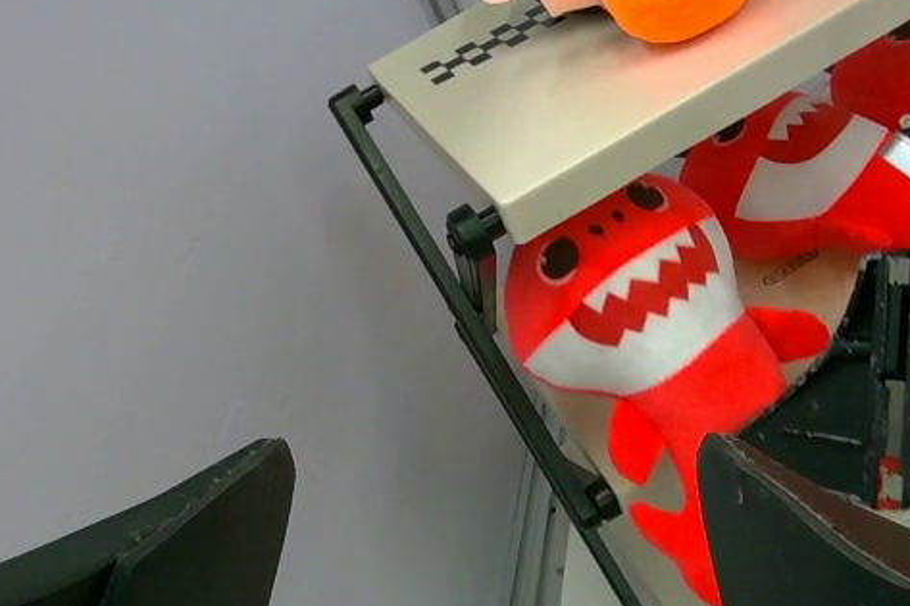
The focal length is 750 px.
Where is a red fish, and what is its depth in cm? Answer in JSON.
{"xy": [795, 181], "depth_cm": 44.9}
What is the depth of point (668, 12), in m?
0.329
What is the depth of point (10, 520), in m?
0.324
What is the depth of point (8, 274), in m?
0.342
